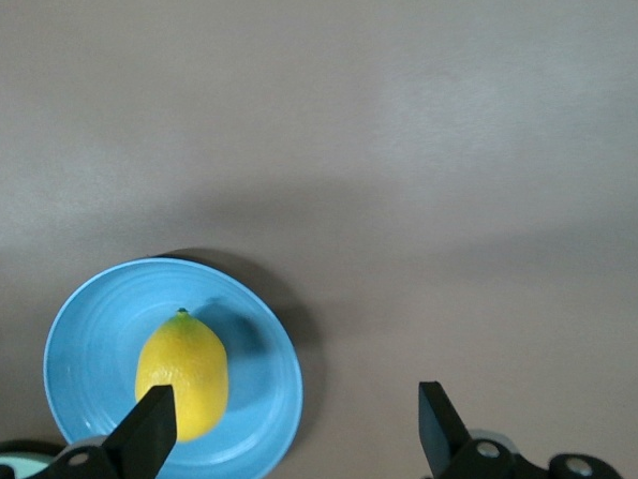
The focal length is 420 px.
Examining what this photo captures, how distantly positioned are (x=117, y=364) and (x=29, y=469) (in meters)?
0.111

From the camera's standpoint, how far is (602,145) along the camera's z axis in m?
0.281

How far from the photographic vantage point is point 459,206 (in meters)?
0.296

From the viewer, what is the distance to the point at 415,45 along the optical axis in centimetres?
27.9

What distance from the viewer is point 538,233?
0.295 m

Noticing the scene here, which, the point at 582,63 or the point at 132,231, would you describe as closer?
the point at 582,63

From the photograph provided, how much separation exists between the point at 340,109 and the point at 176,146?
0.122 metres

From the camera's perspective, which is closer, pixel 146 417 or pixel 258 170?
pixel 146 417

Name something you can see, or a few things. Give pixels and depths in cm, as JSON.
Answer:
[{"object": "lemon", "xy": [184, 373], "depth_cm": 26.8}, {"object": "blue plate", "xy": [87, 342], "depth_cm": 32.0}]

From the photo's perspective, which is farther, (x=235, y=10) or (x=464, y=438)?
(x=235, y=10)

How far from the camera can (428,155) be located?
0.292 metres

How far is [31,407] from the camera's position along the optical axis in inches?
13.86

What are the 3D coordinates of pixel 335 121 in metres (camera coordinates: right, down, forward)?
(0.011, -0.083, 0.292)

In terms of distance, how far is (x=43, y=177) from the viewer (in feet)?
1.037

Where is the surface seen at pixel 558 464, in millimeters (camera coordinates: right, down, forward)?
(57, 53, 97)

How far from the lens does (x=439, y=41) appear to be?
27.8 cm

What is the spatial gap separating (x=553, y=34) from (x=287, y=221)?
0.725 ft

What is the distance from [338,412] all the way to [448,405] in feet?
0.727
